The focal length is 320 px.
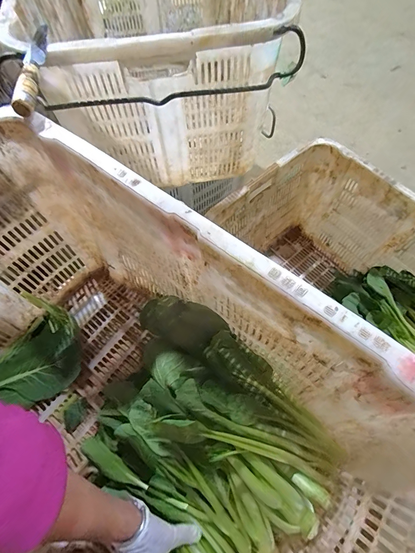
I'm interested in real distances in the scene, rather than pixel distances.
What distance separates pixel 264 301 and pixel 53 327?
1.634 feet

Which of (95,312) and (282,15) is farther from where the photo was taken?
(95,312)

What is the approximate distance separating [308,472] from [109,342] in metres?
0.409

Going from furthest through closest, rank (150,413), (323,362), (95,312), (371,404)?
1. (95,312)
2. (150,413)
3. (323,362)
4. (371,404)

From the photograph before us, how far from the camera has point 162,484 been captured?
1.529 feet

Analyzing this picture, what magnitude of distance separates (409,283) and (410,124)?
0.928 meters

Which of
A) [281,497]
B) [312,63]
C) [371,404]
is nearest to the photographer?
[371,404]

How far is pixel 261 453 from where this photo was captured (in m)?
0.436

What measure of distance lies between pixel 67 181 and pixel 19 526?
1.314 ft

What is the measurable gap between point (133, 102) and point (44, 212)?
0.830 ft

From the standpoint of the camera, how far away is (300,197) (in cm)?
107.1

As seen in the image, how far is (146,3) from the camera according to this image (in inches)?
38.07

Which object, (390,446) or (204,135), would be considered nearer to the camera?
(390,446)

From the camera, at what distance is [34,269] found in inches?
23.44

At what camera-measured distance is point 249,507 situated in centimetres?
43.6

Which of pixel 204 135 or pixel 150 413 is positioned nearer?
pixel 150 413

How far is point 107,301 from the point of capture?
0.665 m

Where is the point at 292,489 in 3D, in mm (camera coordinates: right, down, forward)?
(114, 286, 424)

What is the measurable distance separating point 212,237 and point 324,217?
0.859m

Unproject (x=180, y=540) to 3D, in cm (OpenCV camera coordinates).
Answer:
(-3.6, 35.4, 42.4)

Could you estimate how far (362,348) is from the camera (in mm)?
255

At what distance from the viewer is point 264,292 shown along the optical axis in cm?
30.1

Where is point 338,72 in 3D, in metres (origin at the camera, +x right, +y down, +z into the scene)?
(0.676, -1.056, 1.631)
